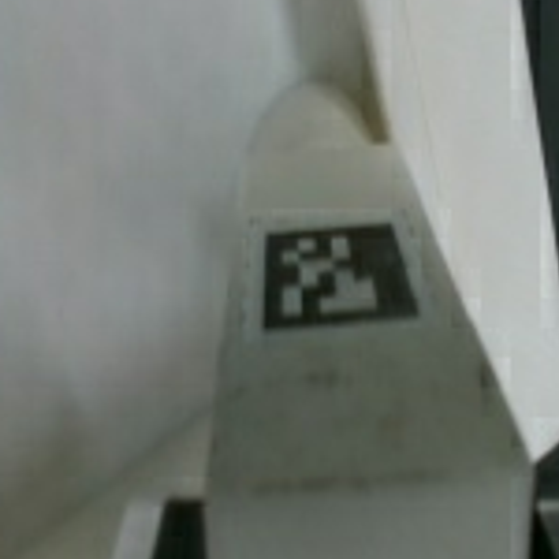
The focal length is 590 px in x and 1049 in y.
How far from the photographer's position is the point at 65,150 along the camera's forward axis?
14.0 cm

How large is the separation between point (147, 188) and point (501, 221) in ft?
0.265

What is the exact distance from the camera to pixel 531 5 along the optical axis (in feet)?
0.452

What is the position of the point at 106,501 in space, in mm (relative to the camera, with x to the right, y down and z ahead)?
(-44, 32, 156)

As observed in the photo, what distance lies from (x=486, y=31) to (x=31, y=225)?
0.106m

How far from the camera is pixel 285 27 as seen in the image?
0.440ft

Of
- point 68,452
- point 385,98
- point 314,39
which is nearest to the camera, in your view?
point 385,98

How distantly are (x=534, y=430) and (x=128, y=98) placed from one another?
0.335 feet

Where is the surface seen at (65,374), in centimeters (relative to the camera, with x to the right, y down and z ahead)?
(-5.4, 1.3, 15.3)

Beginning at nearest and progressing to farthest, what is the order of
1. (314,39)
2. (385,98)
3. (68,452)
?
(385,98) → (314,39) → (68,452)

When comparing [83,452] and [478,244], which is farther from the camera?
[83,452]

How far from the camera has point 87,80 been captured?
136 millimetres

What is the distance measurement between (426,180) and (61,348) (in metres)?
0.093

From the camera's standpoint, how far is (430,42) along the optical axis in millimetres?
110

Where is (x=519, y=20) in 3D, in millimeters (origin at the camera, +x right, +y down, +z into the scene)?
(46, -28, 110)

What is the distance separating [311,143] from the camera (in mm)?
117

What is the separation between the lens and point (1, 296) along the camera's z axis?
147mm

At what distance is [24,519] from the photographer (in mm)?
162

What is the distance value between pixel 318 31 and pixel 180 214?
4.1 centimetres

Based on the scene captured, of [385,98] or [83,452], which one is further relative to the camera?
[83,452]

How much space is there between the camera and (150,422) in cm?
15.6
